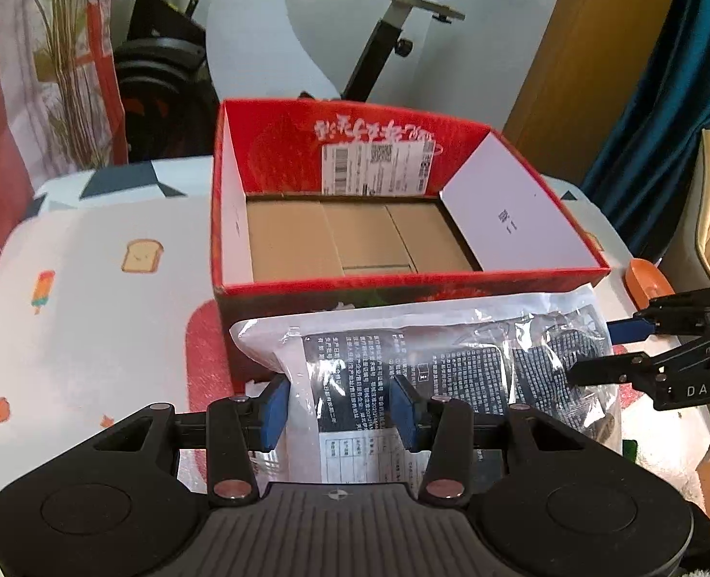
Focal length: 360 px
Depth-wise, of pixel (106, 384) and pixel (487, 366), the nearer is pixel (487, 366).
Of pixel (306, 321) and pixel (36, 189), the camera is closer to pixel (306, 321).
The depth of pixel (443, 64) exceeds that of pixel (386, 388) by 797 mm.
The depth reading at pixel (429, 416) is 104 mm.
